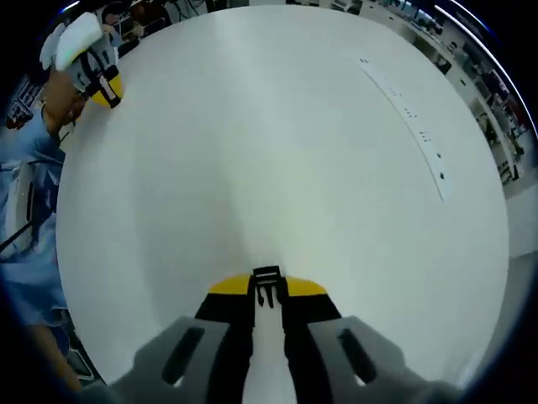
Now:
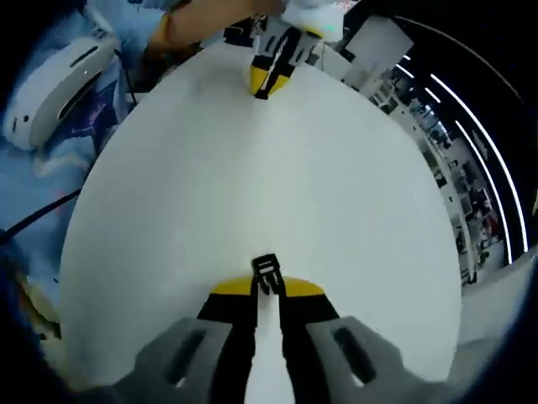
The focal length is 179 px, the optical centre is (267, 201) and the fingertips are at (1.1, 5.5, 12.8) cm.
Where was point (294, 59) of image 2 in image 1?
[105, 62]
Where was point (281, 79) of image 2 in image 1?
[113, 83]
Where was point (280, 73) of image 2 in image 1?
[109, 79]
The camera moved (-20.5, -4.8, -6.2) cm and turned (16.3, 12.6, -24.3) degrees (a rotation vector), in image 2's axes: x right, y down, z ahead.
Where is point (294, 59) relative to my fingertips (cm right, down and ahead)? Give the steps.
In image 1: (105, 62)
Lens distortion: too large to triangulate
Estimated depth ~ 19.4 cm
Right of the camera ~ 3.8 cm
Down from the camera ~ -20.3 cm
Offset = (right, down, depth) - fingertips = (3.8, -20.3, 19.4) - (1.1, 5.5, 12.8) = (2.7, -25.8, 6.6) cm
Is that point where the fingertips would close? no
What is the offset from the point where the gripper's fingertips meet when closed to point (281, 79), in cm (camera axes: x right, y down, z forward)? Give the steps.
In image 1: (113, 83)
Lens distortion: too large to triangulate
Estimated depth ~ 22.3 cm
Right of the camera ~ 2.0 cm
Down from the camera ~ -18.2 cm
Offset = (right, down, depth) - fingertips = (2.0, -18.2, 22.3) - (1.1, 5.5, 12.8) = (0.9, -23.7, 9.5) cm
Is that point where the fingertips would close? no
